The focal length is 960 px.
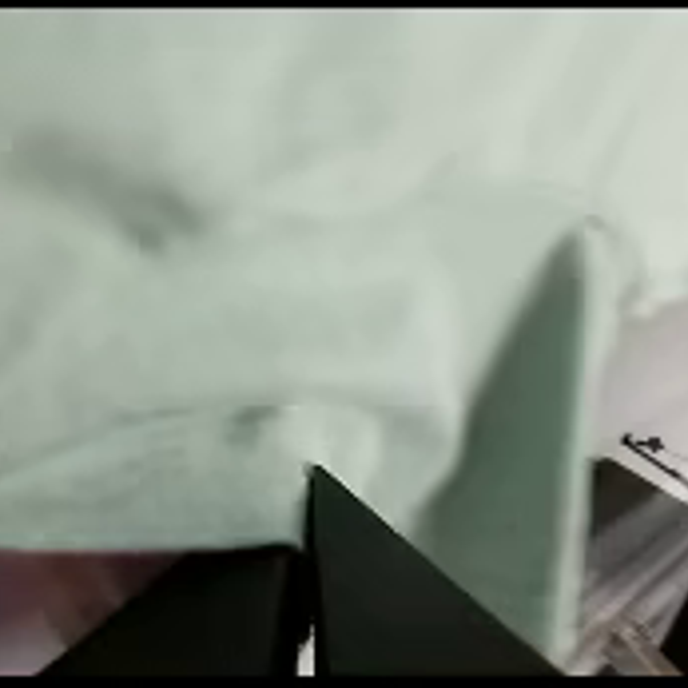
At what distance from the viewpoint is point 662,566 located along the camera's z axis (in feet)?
1.996

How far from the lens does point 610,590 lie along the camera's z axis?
1.803 feet

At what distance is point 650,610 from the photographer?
22.81 inches

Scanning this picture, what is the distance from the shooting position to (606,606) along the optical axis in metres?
0.547

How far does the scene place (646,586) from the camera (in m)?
0.586

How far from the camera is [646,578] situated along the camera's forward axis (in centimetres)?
59.0
